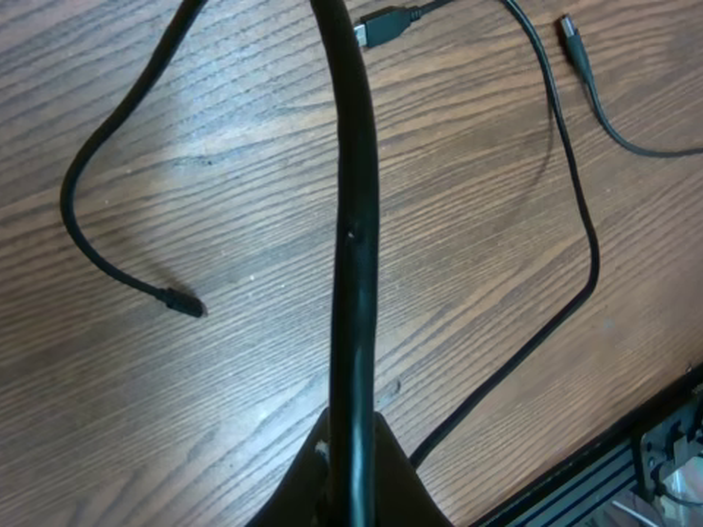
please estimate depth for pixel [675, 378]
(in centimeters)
47.1 cm
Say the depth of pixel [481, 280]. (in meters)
0.350 m
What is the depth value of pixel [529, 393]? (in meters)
0.396 m
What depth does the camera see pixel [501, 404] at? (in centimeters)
38.7 cm
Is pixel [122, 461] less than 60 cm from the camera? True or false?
true
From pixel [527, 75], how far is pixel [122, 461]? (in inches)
14.1 in
